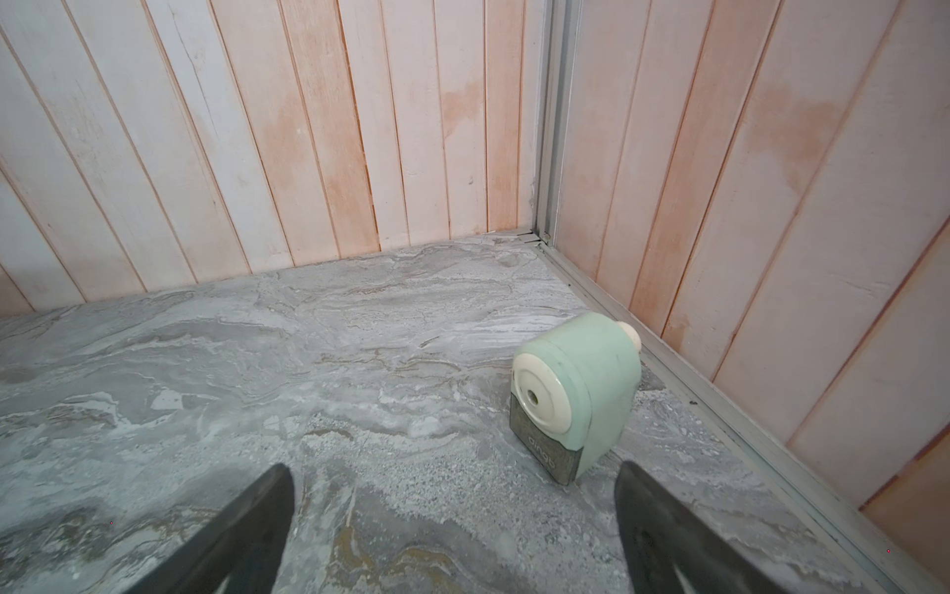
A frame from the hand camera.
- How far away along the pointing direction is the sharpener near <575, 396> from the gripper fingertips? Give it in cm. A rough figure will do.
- 7 cm.
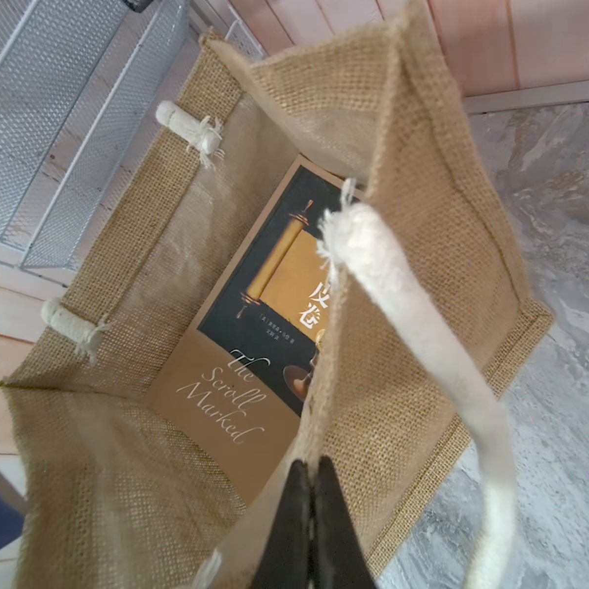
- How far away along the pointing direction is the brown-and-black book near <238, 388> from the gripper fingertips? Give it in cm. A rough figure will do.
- 12 cm.
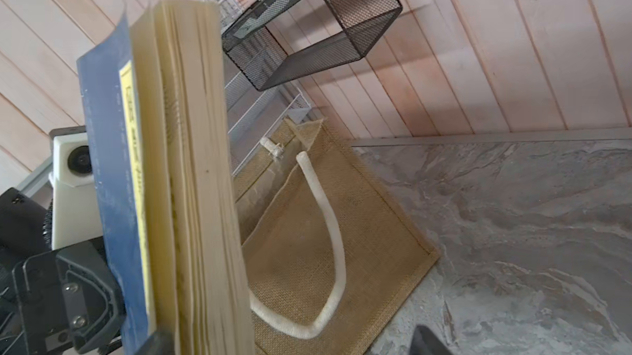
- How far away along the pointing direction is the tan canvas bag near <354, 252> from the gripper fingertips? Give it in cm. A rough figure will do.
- 29 cm.
